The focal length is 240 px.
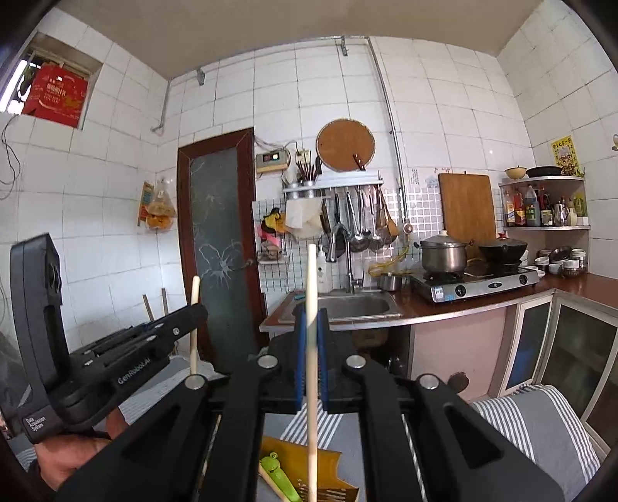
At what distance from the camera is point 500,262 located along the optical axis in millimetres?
962

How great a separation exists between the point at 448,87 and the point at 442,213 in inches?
41.04

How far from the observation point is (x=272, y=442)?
0.566 feet

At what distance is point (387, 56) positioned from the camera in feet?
4.223

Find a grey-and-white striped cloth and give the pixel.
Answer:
(533, 425)

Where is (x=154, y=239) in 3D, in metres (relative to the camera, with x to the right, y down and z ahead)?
(-1.222, -0.116, 1.584)

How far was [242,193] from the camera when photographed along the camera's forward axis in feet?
4.921

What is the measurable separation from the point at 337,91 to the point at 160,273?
1.906m

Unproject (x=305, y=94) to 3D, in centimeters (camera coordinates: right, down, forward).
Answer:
(-3.0, -111.3, 139.2)

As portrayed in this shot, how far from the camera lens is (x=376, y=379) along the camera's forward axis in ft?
0.222

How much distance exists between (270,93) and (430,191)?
1298mm

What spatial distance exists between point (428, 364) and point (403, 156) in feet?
3.966

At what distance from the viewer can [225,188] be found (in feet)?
5.015

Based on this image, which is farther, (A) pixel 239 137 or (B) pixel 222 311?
(B) pixel 222 311

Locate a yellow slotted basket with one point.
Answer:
(328, 479)

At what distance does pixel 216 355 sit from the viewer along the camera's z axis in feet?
5.430

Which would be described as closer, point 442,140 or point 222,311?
point 442,140

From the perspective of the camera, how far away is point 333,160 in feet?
4.558

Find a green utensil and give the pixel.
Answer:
[278,475]
